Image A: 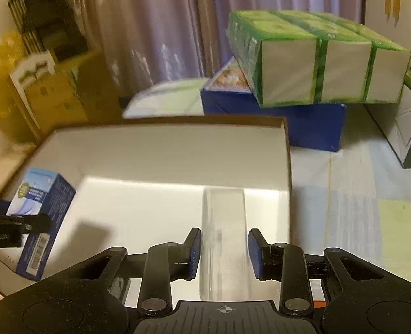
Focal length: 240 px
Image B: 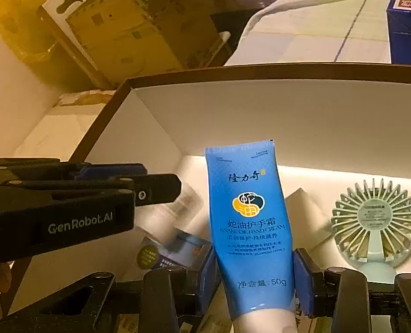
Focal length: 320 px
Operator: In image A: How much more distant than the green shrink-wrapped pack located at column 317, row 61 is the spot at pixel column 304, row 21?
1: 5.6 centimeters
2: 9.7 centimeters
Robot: 1: 5.6 centimeters
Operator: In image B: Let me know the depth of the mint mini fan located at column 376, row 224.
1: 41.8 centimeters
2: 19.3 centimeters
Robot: 2: 19.3 centimeters
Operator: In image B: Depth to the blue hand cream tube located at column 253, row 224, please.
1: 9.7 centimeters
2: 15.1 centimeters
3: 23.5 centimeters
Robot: 2: 15.1 centimeters
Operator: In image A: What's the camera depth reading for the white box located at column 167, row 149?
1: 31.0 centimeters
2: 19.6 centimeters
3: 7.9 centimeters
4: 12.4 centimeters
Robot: 1: 31.0 centimeters
